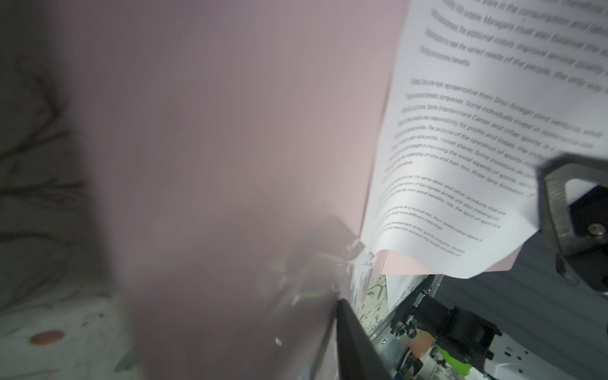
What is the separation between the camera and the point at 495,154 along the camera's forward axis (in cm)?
13.8

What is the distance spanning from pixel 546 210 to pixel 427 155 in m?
0.085

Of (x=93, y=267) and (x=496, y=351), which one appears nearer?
(x=93, y=267)

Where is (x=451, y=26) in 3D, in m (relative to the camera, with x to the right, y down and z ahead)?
(0.079, -0.083, 0.115)

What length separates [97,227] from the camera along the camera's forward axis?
0.237 ft

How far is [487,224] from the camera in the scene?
165mm

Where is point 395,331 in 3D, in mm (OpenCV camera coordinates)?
(200, 290, 469)

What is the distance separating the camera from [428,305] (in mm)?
485

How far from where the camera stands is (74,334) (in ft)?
0.260

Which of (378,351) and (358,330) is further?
(378,351)

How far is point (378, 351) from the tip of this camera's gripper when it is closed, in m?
0.500

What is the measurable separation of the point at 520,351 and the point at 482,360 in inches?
2.38

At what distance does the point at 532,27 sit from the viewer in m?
0.105

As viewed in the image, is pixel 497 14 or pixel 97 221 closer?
pixel 97 221

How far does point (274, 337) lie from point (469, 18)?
0.203 meters

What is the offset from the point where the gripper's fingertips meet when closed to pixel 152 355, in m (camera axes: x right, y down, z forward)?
(-0.073, 0.024, 0.009)

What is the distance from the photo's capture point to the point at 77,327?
0.079m

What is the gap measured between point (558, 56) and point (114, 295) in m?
0.226

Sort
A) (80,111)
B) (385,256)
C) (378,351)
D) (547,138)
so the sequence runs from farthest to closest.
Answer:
(378,351)
(385,256)
(547,138)
(80,111)

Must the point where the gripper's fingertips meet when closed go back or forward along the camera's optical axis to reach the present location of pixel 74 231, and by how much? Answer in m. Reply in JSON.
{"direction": "back", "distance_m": 0.025}

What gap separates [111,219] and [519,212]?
0.784 feet

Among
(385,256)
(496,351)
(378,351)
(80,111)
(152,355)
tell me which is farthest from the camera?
(378,351)

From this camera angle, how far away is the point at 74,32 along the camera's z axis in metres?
0.055

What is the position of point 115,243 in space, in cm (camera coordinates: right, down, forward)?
(-6.8, 1.8, 7.6)

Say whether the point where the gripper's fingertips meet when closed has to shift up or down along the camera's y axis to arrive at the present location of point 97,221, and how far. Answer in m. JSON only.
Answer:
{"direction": "up", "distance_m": 0.041}

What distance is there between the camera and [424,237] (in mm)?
185

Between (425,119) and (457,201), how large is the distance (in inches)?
2.61
